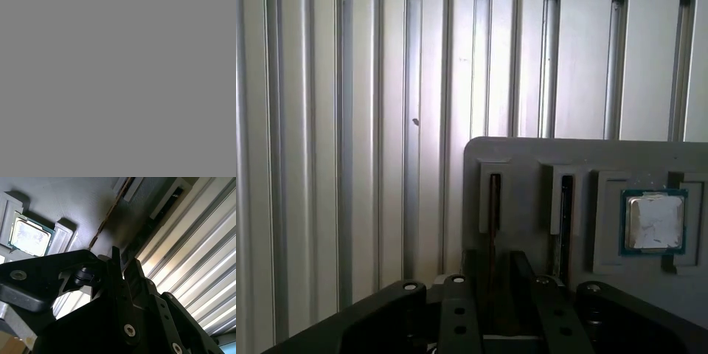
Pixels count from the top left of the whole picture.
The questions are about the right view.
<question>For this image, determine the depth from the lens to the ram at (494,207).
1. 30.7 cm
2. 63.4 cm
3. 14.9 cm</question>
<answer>3.</answer>
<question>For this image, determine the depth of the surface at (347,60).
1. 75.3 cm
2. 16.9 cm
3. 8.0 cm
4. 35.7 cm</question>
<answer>2.</answer>
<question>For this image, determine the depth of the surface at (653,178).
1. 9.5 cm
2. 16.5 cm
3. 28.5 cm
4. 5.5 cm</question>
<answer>2.</answer>
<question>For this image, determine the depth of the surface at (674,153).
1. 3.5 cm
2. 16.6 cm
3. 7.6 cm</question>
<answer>2.</answer>
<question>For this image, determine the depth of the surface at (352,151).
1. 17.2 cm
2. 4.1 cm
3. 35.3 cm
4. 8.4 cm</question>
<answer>1.</answer>
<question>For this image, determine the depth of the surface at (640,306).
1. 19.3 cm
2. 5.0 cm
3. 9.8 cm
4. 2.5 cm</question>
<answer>3.</answer>
